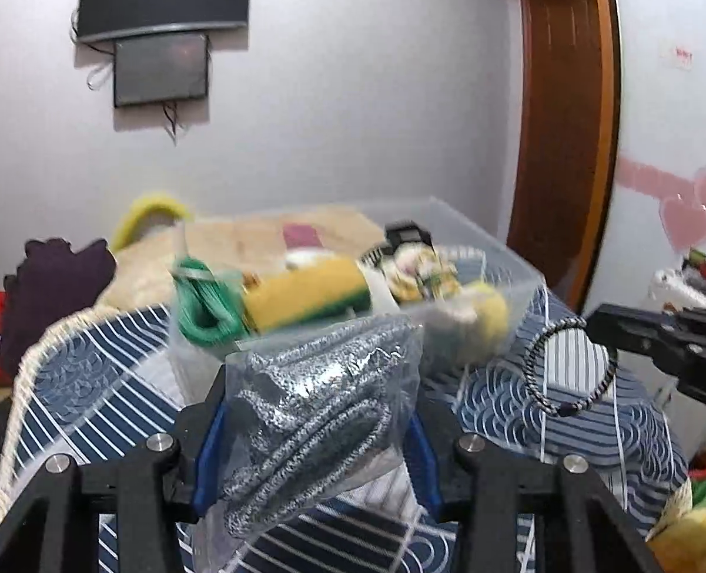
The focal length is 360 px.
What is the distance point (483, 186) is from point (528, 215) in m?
0.348

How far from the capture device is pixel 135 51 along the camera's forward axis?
98.5 centimetres

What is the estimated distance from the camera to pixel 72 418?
183 millimetres

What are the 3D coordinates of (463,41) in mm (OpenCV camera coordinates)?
(676, -1404, 1672)

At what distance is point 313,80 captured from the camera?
1438 mm

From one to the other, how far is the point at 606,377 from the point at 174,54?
1.549 meters

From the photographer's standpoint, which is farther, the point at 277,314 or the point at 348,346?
the point at 277,314

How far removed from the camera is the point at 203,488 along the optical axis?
0.064m

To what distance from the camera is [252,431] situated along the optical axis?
88mm

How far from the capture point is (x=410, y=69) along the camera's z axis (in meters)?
1.616

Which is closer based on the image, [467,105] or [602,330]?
[602,330]

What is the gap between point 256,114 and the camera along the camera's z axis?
139.7cm

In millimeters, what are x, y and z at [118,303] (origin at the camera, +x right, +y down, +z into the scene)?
(-417, 32, 549)

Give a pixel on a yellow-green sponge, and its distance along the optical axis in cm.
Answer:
[311, 291], 19.0 cm

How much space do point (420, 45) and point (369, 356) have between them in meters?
1.993

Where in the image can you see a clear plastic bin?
(505, 256)

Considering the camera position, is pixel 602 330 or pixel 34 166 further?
pixel 34 166

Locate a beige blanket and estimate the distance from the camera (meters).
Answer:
[258,232], 0.306 meters

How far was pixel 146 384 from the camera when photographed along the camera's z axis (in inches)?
8.70

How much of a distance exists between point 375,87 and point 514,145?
1077 mm
